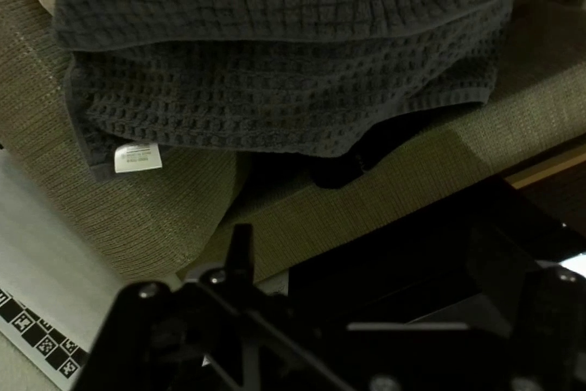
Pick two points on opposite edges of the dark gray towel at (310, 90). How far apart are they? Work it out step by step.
Physical size ≈ 47.7 cm
Endpoints: (64, 90), (493, 90)
Size in the image = 493 − 64 = 429 px
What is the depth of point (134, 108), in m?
0.366
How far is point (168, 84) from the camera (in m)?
0.345
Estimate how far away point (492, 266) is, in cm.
14.0
